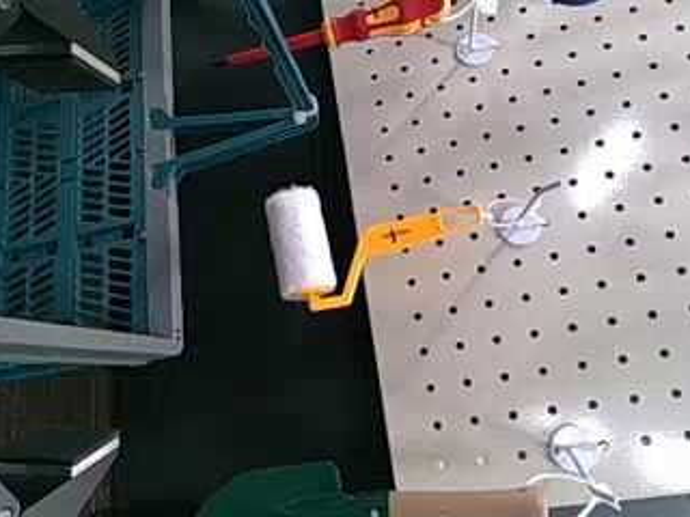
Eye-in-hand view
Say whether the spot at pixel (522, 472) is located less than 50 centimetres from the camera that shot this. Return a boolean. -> true
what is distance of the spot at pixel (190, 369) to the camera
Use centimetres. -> around 43.6 centimetres
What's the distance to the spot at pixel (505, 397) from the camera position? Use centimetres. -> around 35.6 centimetres
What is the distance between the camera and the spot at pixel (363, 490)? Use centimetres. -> around 37.9 centimetres
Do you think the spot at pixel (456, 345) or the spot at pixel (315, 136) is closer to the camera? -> the spot at pixel (456, 345)
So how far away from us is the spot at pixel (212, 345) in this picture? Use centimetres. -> around 43.6 centimetres
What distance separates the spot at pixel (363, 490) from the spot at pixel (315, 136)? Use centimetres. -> around 32.3 centimetres
